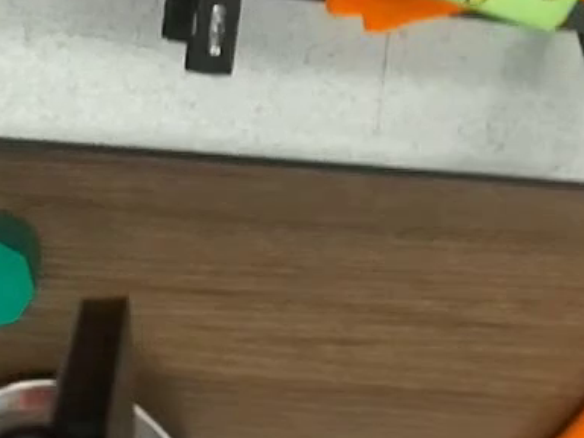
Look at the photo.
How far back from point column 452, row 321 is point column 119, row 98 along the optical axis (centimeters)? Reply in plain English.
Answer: Something like 62.9 cm.
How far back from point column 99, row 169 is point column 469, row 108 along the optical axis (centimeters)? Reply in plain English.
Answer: Something like 73.4 cm.
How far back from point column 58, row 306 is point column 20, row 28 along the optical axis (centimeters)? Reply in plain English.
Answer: Something like 61.9 cm.
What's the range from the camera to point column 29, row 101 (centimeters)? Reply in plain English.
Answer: 115.6 cm from the camera.
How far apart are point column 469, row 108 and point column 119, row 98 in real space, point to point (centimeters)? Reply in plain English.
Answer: Approximately 37.8 cm.
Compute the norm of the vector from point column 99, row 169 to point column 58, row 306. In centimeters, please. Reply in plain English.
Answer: Around 6.9 cm.
